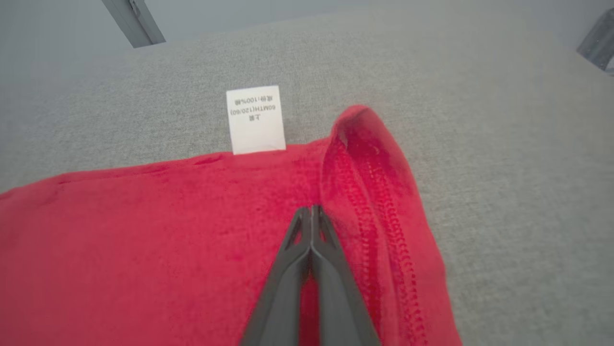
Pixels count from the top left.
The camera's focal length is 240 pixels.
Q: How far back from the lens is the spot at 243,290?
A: 8.9 cm
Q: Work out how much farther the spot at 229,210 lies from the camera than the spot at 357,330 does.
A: 5.3 cm
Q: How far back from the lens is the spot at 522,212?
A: 9.8 cm
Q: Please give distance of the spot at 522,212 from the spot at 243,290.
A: 11.9 cm
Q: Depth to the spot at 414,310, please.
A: 8.1 cm
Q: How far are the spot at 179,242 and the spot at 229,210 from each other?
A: 2.4 cm
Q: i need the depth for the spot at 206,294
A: 8.9 cm
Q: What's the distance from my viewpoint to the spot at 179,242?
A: 10.0 cm
